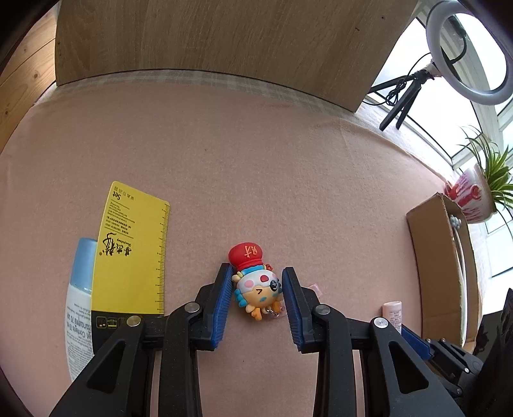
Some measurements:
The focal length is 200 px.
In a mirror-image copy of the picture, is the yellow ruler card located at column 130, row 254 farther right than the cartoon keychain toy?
yes
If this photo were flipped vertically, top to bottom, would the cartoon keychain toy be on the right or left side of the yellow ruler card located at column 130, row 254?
right
